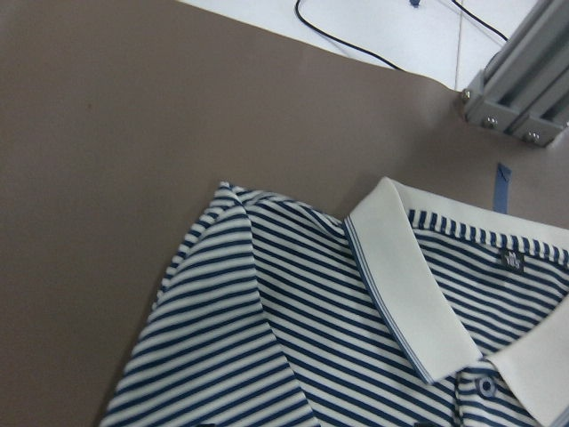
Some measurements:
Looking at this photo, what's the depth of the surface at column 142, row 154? approximately 25.6 centimetres
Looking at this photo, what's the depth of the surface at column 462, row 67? approximately 50.1 centimetres
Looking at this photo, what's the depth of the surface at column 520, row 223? approximately 26.9 centimetres
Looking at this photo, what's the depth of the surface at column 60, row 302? approximately 21.1 centimetres
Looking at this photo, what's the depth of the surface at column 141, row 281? approximately 22.2 centimetres
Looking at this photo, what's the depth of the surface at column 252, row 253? approximately 22.8 centimetres
